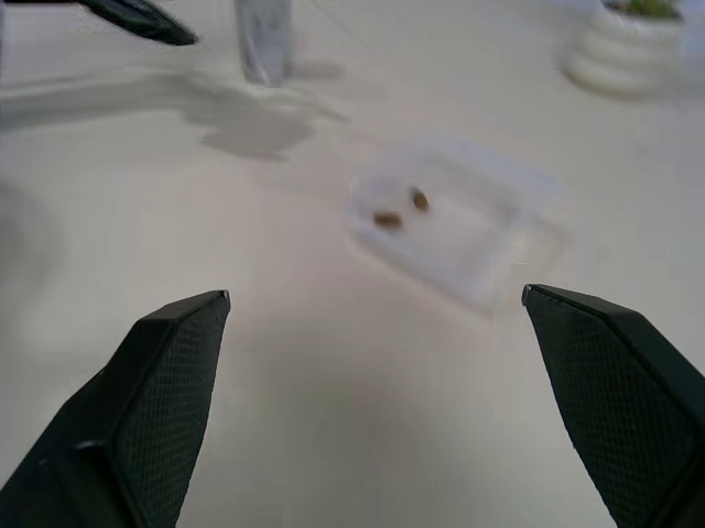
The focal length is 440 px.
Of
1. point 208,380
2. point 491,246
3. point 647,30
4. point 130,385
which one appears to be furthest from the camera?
point 647,30

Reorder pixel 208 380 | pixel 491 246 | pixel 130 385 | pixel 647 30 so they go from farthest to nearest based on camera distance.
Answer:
pixel 647 30
pixel 491 246
pixel 208 380
pixel 130 385

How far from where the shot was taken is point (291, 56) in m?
0.499

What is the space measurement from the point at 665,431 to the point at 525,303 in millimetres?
47

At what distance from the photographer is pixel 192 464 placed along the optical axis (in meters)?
0.079

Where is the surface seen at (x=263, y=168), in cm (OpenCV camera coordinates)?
(-6.4, -7.5, 34.9)

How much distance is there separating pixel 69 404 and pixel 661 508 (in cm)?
8.4

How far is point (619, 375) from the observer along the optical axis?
6.9cm

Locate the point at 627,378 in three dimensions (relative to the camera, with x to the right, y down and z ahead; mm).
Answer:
(45, 18, 68)

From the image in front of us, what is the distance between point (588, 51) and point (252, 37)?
1.239 feet

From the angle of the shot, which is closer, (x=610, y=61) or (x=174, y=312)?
(x=174, y=312)

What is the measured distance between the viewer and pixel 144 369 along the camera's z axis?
2.54 inches

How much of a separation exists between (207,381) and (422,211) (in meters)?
0.258

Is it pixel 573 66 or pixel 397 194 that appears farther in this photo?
pixel 573 66

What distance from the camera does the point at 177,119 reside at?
0.391 metres

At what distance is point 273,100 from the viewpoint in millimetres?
427

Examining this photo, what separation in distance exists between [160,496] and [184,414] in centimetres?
1.3

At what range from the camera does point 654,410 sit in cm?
6.2

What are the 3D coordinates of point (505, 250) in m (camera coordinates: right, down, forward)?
(0.113, -0.008, 0.304)

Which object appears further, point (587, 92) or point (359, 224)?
point (587, 92)

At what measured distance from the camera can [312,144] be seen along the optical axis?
1.236 ft

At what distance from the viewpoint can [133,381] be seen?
6.3 centimetres

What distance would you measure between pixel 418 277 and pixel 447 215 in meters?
0.072
